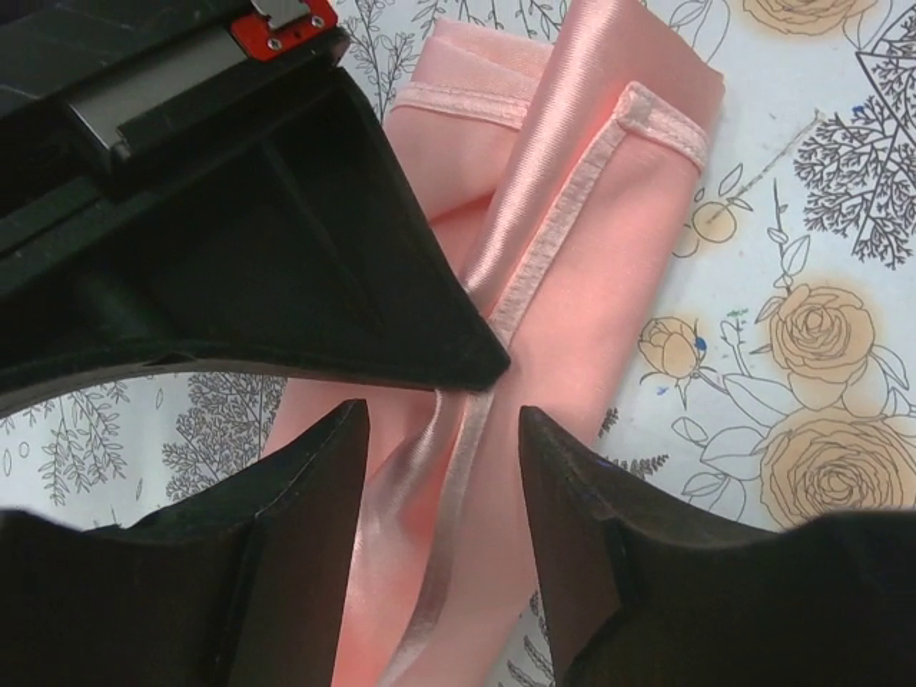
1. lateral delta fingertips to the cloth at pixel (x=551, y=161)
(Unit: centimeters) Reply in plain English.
The side-to-side move that centers the gripper on the cloth at pixel (x=551, y=161) is 2.9 cm right.
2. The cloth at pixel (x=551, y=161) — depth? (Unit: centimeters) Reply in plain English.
Along the camera's viewing axis, the cloth at pixel (x=551, y=161) is 14.7 cm out.
